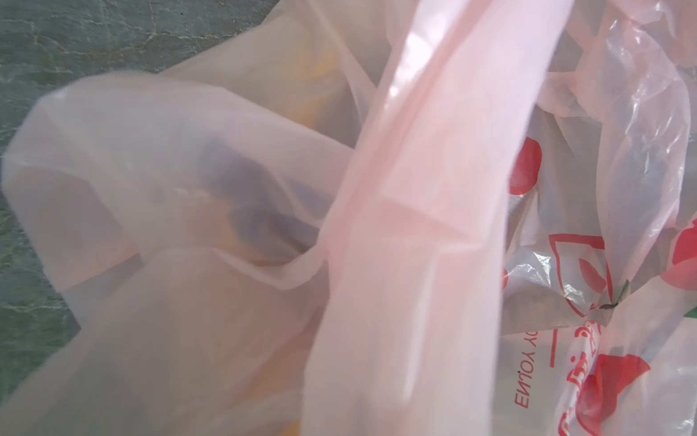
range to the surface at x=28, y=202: 125 mm
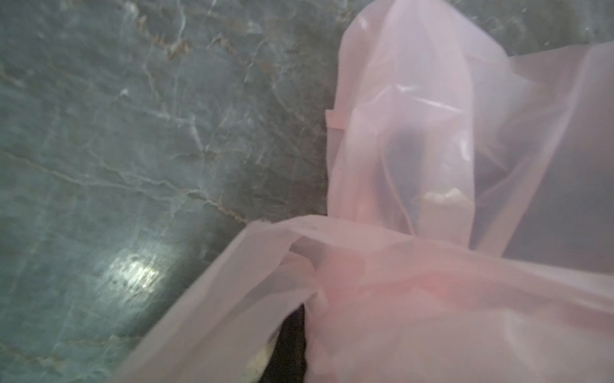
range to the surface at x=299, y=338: 68 mm
